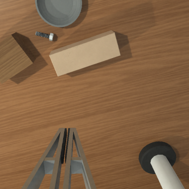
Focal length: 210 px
Query: distance camera the bowl at (59, 11)
Result: 14.8 inches
Query: How far off is the bolt at (45, 35) from whoever took this picture?
Result: 15.2 inches
Query: Depth of the spot at (62, 21) from the viewer?
Result: 15.0 inches
Query: depth from camera for the block at (85, 53)
Result: 14.9 inches
